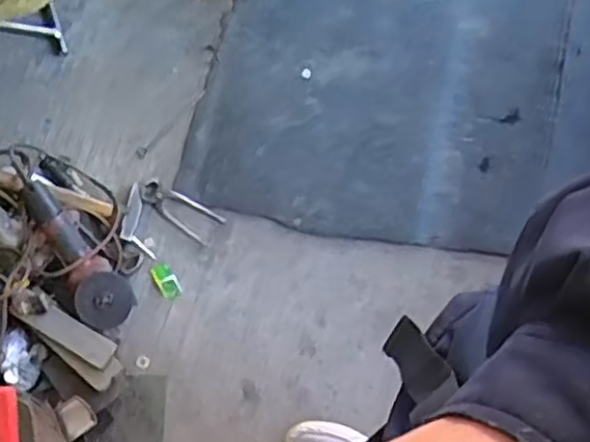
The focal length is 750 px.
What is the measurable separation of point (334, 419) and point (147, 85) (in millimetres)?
669

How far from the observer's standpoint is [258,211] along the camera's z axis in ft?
4.345

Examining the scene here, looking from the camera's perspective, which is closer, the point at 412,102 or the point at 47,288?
the point at 47,288

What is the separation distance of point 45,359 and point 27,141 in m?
0.379

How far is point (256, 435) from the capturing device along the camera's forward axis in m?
1.246

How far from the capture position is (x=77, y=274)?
119.6cm

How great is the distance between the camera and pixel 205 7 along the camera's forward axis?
1.366 m

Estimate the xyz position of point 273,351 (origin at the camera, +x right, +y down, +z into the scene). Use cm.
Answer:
(-3.9, 22.6, 129.6)

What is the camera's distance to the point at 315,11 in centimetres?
136.0

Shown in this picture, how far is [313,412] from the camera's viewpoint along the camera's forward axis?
127.6 centimetres

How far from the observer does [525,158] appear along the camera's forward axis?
1.393m

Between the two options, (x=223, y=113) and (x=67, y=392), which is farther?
(x=223, y=113)

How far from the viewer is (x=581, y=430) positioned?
0.245m

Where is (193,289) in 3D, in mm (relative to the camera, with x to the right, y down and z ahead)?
(-178, 121, 1296)

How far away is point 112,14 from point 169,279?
1.565 ft

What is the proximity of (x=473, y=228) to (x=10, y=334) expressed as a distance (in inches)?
31.93

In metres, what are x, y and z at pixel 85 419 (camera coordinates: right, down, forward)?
(-0.344, 0.326, 1.188)

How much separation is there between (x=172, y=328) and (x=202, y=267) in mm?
119

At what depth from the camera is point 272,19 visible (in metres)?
1.347

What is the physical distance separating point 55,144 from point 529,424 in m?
1.161
